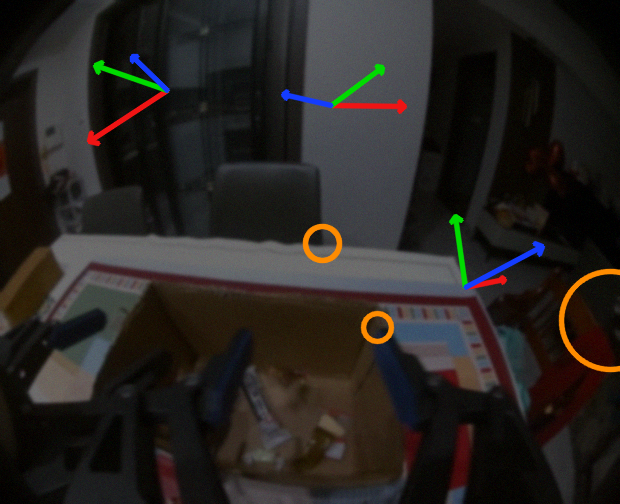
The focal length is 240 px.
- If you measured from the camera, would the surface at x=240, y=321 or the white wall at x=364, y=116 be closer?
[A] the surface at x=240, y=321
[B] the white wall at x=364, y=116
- A
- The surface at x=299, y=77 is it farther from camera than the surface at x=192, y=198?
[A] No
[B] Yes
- A
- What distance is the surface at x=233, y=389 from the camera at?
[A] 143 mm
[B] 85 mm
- B
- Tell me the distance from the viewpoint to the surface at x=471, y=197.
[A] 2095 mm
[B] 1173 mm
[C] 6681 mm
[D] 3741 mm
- A
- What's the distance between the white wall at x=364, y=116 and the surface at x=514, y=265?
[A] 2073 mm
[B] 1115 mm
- A
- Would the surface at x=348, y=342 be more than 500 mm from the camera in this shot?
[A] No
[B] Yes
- A
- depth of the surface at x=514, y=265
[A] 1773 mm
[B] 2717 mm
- A
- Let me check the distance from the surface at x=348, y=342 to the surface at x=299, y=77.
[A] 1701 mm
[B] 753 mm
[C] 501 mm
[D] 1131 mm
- D
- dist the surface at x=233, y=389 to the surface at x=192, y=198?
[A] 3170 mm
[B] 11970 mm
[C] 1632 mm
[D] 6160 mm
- C
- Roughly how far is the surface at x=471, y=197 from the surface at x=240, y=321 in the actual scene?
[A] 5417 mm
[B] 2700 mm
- B
